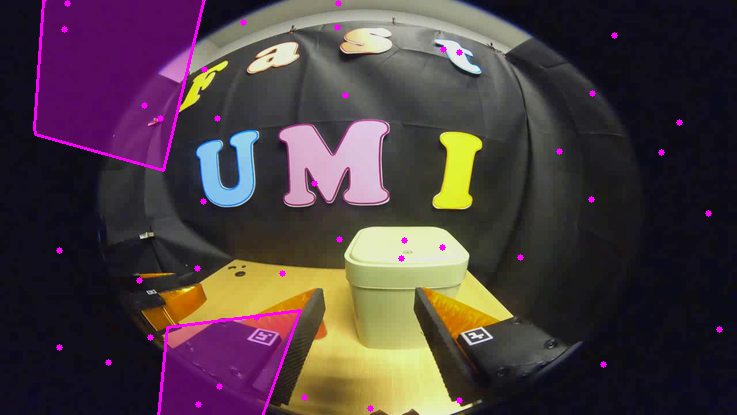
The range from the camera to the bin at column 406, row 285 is twenty-four centimetres.
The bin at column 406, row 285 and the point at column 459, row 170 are forty-eight centimetres apart.
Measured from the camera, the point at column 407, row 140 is fifty-two centimetres away.
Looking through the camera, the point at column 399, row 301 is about twenty-five centimetres away.
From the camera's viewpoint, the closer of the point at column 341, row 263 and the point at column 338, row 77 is the point at column 338, row 77.
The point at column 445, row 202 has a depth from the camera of fifty-nine centimetres.
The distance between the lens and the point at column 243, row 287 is fifty-three centimetres.
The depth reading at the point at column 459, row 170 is fifty-five centimetres.
